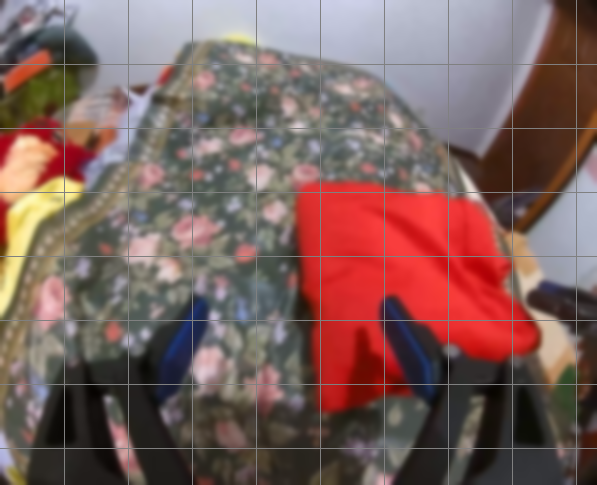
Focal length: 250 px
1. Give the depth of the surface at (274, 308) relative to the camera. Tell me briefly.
0.249 meters or so.
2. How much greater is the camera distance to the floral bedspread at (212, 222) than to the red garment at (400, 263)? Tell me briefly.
Approximately 0.130 meters.
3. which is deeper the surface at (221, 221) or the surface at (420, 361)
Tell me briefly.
That would be the surface at (221, 221).
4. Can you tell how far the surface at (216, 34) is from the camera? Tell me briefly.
Roughly 0.905 meters from the viewpoint.
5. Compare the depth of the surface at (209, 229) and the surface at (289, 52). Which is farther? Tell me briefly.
The surface at (289, 52) is the farther one.
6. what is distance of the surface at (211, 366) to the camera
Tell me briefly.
It's about 0.204 meters away.
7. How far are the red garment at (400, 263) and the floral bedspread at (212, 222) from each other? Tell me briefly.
That's roughly 0.238 meters.
